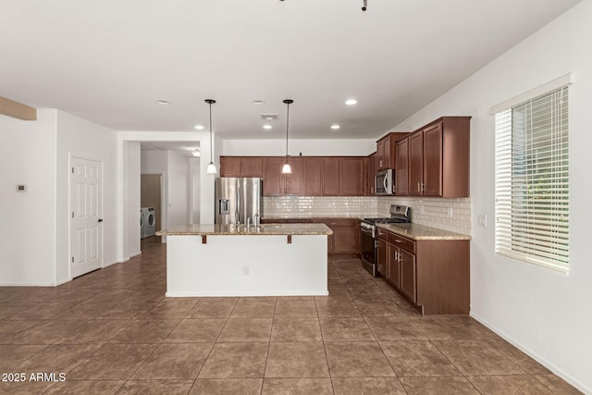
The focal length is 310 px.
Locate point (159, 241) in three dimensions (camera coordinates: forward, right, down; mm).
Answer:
(8555, -3738, 1216)

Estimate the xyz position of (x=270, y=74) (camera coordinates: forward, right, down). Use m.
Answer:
(3.28, -0.27, -1.29)

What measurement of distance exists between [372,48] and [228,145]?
187 inches

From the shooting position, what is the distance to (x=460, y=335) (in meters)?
2.96

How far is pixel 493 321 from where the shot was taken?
3037 mm

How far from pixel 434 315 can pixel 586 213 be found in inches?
72.8

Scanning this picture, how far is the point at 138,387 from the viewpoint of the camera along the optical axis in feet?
7.13

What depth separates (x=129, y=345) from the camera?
2.78 m

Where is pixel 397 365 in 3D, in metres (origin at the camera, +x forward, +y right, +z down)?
(2.44, 0.79, 1.31)

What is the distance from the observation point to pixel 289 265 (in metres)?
4.19

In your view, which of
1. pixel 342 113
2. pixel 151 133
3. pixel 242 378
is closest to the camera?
pixel 242 378

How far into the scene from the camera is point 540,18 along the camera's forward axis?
2.29 metres

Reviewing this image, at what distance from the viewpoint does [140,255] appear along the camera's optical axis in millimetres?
6785

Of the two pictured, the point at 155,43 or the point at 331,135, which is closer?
the point at 155,43

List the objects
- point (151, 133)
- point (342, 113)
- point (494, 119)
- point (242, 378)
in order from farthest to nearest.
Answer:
point (151, 133) > point (342, 113) > point (494, 119) > point (242, 378)

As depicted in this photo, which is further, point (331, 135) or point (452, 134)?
point (331, 135)

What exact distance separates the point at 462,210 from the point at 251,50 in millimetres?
2835

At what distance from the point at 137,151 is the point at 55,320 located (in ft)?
13.4

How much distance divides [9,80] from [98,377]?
3334mm

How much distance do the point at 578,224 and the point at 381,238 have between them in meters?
2.68

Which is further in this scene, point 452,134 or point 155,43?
point 452,134

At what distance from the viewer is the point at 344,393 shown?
2094mm

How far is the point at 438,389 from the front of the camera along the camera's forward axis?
6.99ft
